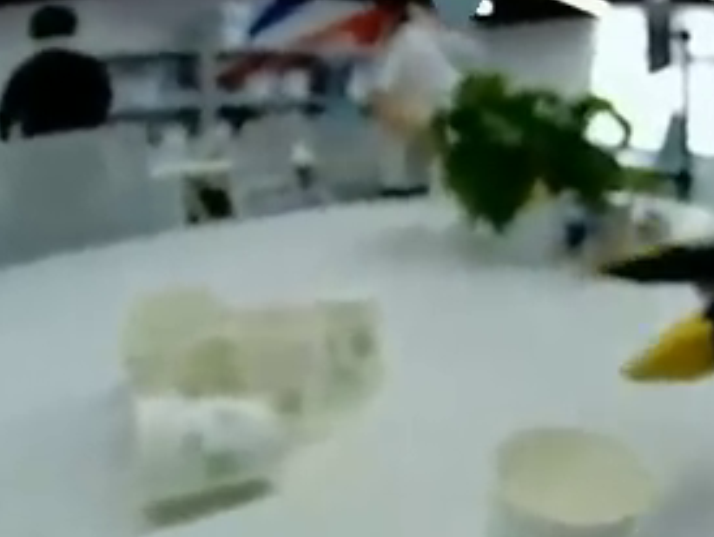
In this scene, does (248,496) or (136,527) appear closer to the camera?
(136,527)

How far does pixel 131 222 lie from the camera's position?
115.0 cm

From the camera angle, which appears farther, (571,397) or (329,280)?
(329,280)

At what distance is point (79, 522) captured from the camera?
11.17 inches

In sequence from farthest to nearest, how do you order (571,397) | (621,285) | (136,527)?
(621,285), (571,397), (136,527)

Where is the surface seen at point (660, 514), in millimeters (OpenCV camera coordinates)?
(193, 145, 284)

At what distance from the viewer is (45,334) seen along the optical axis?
59.7 cm

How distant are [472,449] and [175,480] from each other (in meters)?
0.20

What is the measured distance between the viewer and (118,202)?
3.714 ft

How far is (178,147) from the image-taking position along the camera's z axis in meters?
5.12

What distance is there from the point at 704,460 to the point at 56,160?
47.66 inches

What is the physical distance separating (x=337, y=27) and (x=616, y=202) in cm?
566.6

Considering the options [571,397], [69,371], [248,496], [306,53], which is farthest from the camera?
[306,53]

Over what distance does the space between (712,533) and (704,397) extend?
0.20 metres

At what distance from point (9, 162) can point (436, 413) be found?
1.04 m

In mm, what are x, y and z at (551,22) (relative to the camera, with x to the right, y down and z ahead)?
(2267, -2982, 5856)

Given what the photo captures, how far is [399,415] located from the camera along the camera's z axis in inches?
16.38

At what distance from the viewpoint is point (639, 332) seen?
0.58 meters

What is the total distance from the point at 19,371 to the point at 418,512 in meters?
0.44

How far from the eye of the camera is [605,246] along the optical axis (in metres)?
0.79

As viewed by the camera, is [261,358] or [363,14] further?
[363,14]

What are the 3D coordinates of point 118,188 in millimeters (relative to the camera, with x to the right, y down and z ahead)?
(-515, -188, 1131)

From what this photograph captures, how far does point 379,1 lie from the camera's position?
598.3 centimetres
